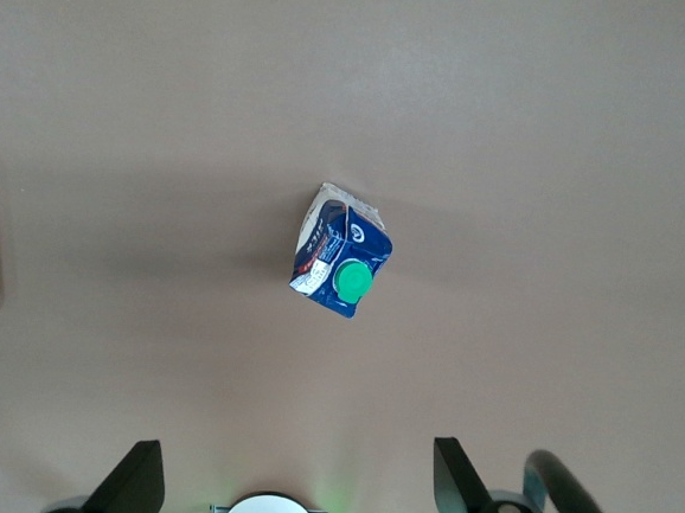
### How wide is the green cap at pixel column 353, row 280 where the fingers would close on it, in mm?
35 mm.

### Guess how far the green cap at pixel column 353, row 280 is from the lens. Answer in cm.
38.6 cm.

